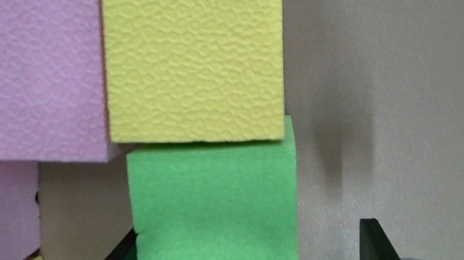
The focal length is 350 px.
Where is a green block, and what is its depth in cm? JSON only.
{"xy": [214, 206], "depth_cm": 11.9}
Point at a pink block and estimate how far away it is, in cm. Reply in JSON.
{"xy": [50, 108], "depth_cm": 11.4}
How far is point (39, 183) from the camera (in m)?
0.184
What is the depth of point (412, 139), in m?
0.180
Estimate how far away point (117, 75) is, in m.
0.114
